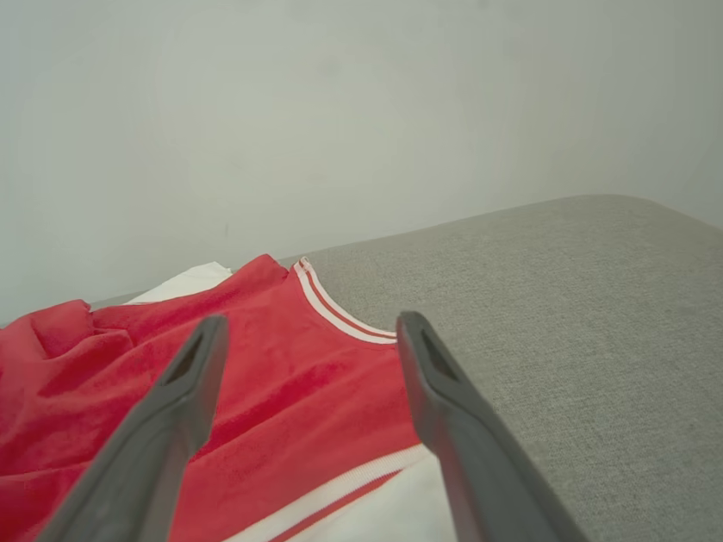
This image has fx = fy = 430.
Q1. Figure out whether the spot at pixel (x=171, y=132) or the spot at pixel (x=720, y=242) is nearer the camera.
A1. The spot at pixel (x=720, y=242)

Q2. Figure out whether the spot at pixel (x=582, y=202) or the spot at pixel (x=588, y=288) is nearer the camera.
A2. The spot at pixel (x=588, y=288)

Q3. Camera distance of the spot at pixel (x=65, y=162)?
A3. ~54.1 cm

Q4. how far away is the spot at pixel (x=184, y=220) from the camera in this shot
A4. ~58.9 cm

